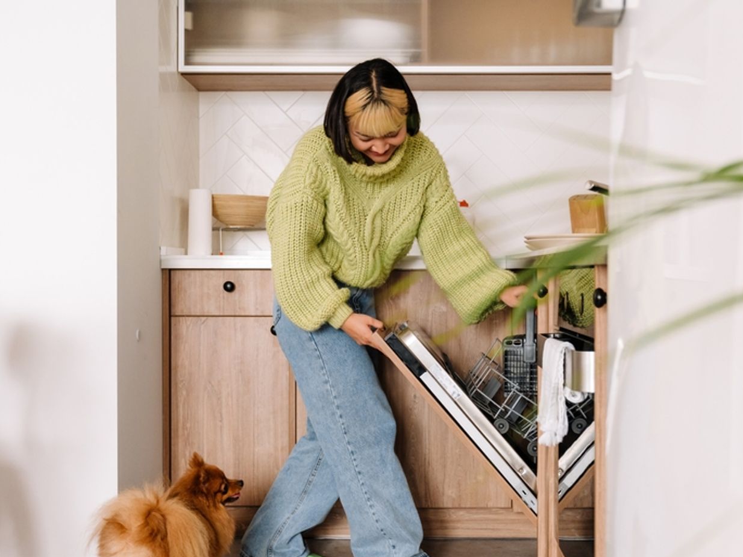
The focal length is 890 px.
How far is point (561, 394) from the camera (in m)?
1.767
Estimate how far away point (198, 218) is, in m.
3.098
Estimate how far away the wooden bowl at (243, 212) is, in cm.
320.1
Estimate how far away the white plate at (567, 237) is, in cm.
189.0
